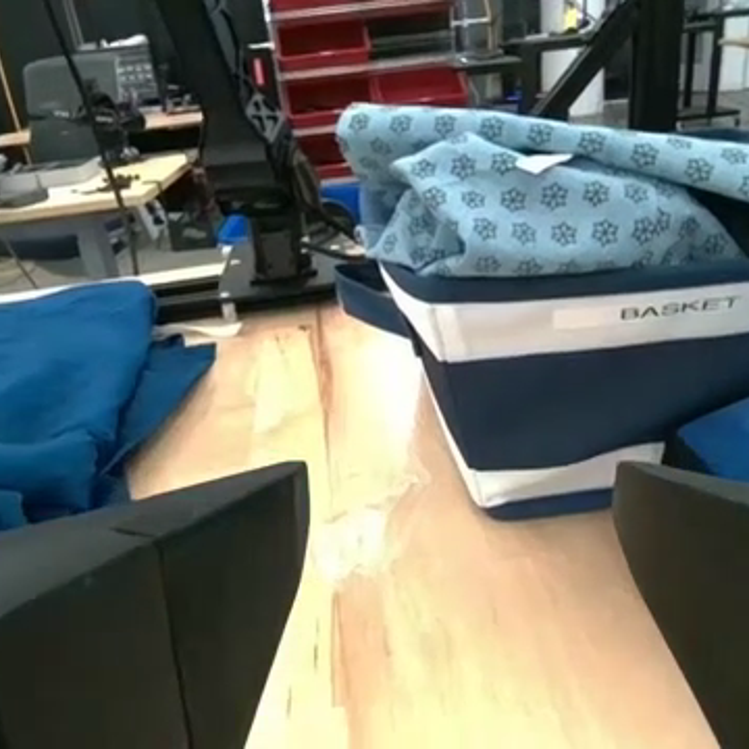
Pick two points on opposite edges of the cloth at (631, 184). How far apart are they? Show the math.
True size ~ 4.4 cm
Edges: (627, 266), (635, 131)
Apparent size = sqrt((635 - 627)**2 + (266 - 131)**2) = 135 px
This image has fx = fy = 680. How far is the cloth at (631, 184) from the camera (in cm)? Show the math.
Depth = focal length * true size / apparent size = 680 * 4.4 / 135 = 22.2 cm
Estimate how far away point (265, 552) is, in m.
0.09
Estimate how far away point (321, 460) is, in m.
0.40
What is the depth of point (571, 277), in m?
0.23
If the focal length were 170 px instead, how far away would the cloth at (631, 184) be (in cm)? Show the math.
Depth = focal length * true size / apparent size = 170 * 4.4 / 135 = 5.5 cm
